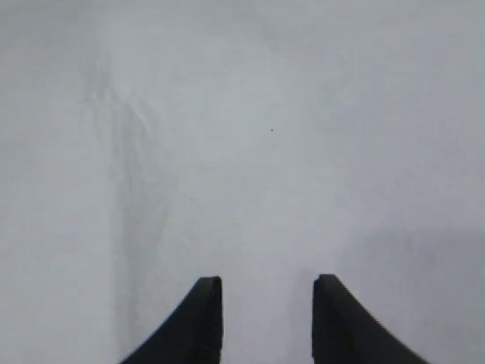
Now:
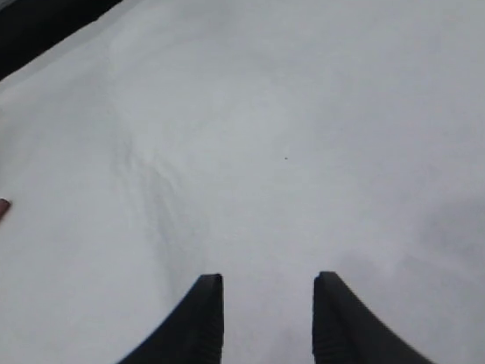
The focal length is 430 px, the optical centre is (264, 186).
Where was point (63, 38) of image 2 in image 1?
out of view
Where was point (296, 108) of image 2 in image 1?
[292, 83]
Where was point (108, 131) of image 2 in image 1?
[85, 55]
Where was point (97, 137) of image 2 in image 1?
[72, 59]
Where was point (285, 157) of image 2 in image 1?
[271, 130]
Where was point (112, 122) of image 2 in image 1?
[92, 46]
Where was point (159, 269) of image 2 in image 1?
[116, 213]
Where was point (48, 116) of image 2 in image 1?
[20, 22]
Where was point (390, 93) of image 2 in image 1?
[389, 92]
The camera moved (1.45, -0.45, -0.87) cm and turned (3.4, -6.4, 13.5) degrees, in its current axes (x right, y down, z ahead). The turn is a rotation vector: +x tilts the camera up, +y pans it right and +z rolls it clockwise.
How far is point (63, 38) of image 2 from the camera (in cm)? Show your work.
Match in image 1: out of view, so can't triangulate
Estimated depth ≈ 56.6 cm
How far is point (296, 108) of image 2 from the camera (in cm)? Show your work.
Match in image 1: (292, 83)
Lens distortion: small
Corrected for the turn = (292, 83) rotated by (-3.4, 6.4, -13.5) degrees = (318, 99)
Disparity in x = 318 − 296 = 22 px
Pixels from centre = 318 − 264 = 54 px
Depth = (focal length × move right − pixels from centre × move ahead) / disparity = (430 × 1.45 − 54 × (-0.87)) / 22 = (623.5 − (-46.98)) / 22 = 670.48 / 22 = 30.5 cm
